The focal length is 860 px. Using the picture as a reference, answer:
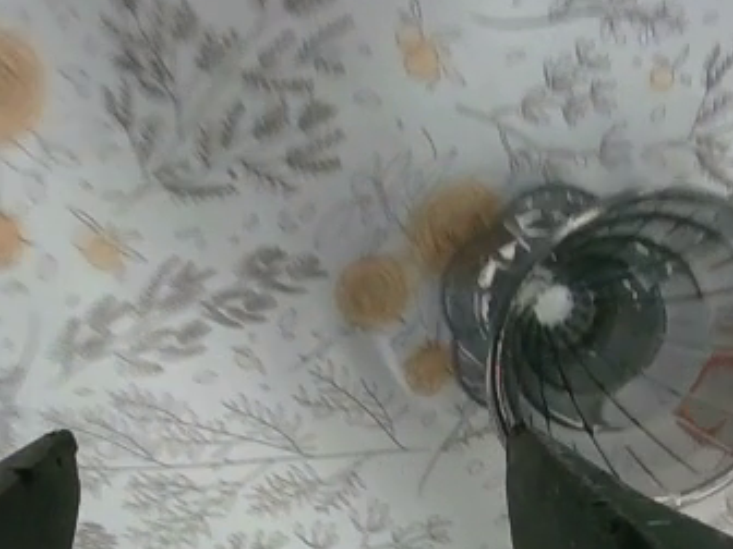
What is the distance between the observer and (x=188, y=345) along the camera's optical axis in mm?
327

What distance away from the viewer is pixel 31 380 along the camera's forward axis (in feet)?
1.04

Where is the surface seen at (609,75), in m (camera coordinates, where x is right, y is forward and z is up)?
(0.092, 0.338, 0.075)

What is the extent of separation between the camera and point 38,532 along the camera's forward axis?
0.396 ft

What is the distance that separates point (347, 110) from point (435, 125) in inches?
1.33

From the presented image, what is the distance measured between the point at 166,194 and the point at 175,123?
26mm

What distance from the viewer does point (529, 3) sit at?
0.33 m

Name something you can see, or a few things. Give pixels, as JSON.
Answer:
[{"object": "clear ribbed dripper", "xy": [653, 343]}]

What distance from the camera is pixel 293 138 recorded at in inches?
12.67

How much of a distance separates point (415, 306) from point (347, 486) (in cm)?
8.0

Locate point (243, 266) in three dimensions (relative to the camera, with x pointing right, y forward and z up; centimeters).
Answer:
(-4.7, 32.6, 0.3)

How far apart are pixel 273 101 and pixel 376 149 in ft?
0.14

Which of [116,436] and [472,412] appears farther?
[472,412]

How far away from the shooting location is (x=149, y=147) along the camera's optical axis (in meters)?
0.31

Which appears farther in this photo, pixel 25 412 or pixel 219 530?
pixel 219 530

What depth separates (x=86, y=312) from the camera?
0.32 meters

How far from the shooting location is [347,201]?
0.33 metres
